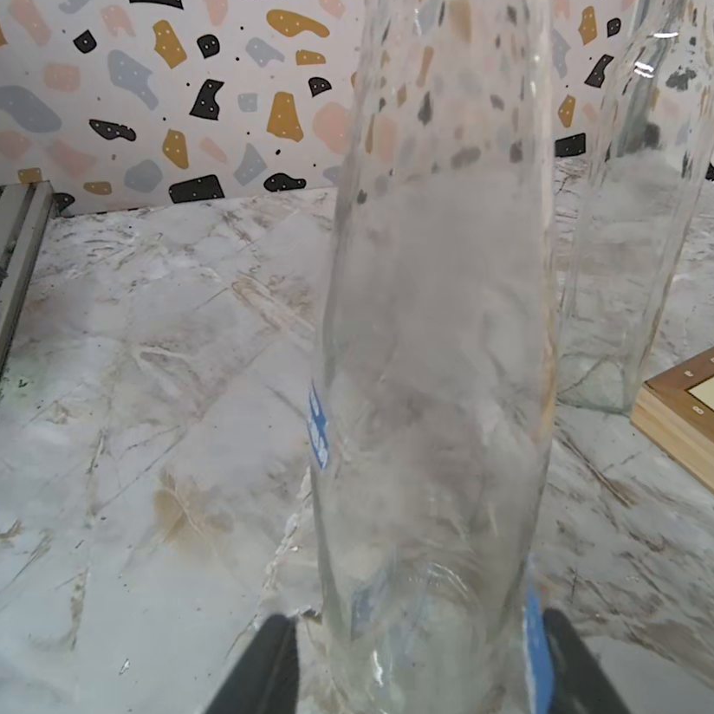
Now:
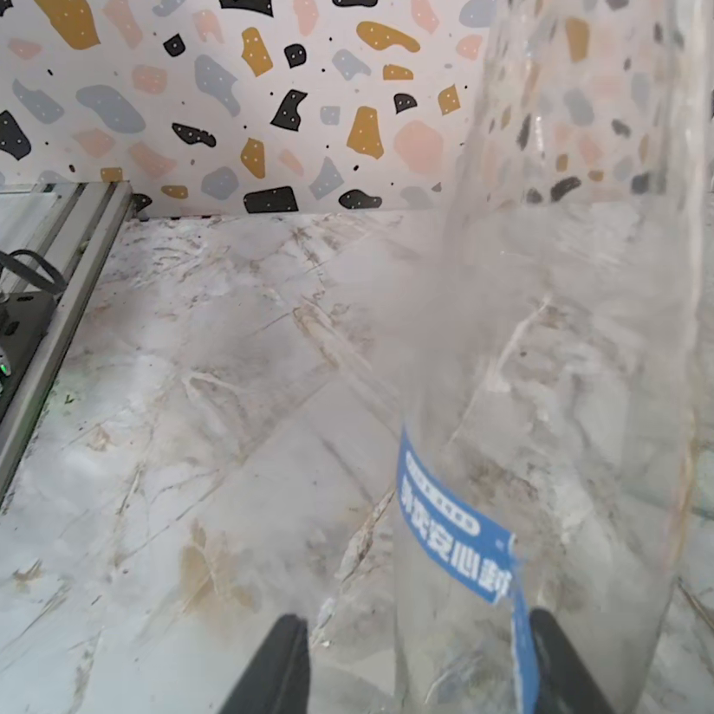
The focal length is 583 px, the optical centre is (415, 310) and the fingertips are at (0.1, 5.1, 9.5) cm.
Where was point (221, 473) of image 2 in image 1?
[181, 428]
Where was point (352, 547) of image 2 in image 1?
[308, 472]
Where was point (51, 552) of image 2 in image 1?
[28, 512]
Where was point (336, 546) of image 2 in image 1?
[295, 473]
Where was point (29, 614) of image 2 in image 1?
[17, 564]
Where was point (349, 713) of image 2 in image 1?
[320, 597]
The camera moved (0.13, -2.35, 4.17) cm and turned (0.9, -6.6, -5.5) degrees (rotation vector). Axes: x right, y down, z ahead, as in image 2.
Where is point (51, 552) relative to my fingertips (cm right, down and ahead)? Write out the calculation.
Same point in image 1: (28, 512)
Lens distortion: small
With the camera's turn undone = (28, 512) rotated by (-0.9, 6.6, 5.5) degrees = (100, 476)
Disparity in y = 476 - 552 = -76 px
Pixels from centre = 476 - 310 = 166 px
Depth = (focal length * move down - pixels from centre * move ahead) / disparity = (583 * (-2.35) - 166 * 4.17) / (-76) = (-1370.05 - 692.22) / (-76) = -2062.27 / (-76) = 27.1 cm
Right of the camera ≈ -16.9 cm
Down from the camera ≈ 10.5 cm
Offset = (right, down, depth) - fingertips = (-16.9, 10.5, 27.1) - (0.1, 5.1, 9.5) = (-17.0, 5.4, 17.6) cm
Would the fingertips close on that exact spot? no
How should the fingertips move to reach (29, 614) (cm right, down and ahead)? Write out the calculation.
Same point in image 1: (17, 564)
Lens distortion: small
With the camera's turn undone = (17, 564) rotated by (-0.9, 6.6, 5.5) degrees = (86, 523)
Disparity in y = 523 - 614 = -91 px
Pixels from centre = 523 - 310 = 213 px
Depth = (focal length * move down - pixels from centre * move ahead) / disparity = (583 * (-2.35) - 213 * 4.17) / (-91) = (-1370.05 - 888.21) / (-91) = -2258.26 / (-91) = 24.8 cm
Right of the camera ≈ -16.4 cm
Down from the camera ≈ 12.1 cm
Offset = (right, down, depth) - fingertips = (-16.4, 12.1, 24.8) - (0.1, 5.1, 9.5) = (-16.5, 7.0, 15.3) cm
Would the fingertips close on that exact spot? no
